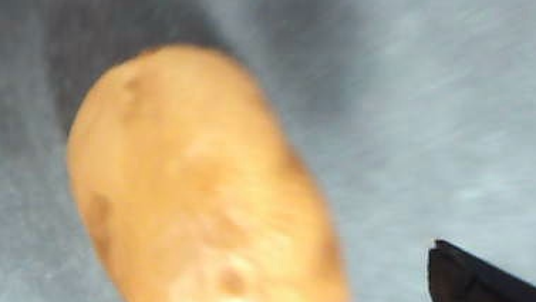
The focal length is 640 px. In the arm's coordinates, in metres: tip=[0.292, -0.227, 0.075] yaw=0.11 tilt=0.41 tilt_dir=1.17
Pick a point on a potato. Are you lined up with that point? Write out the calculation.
Potato: at (205, 212)
Going straight down, the gripper lands at: (206, 258)
Offset right in the image ≈ 0.000 m
Offset up in the image ≈ 0.010 m
Image right, in the arm's axes = (cos(yaw), sin(yaw)) = (cos(0.11), sin(0.11)) = (0.994, 0.110)
Image up, in the arm's axes = (-sin(yaw), cos(yaw)) = (-0.110, 0.994)
Move = offset right * image right + offset up * image up = 0.000 * (0.994, 0.110) + 0.010 * (-0.110, 0.994) = (-0.001, 0.010) m
Target = tip + move = (0.292, -0.227) + (-0.001, 0.010) = (0.291, -0.217) m
Length of the move = sqrt((-0.001)^2 + 0.010^2) = 0.010 m
Lined up (within 0.02 m)? 0.010 < 0.02, so yes
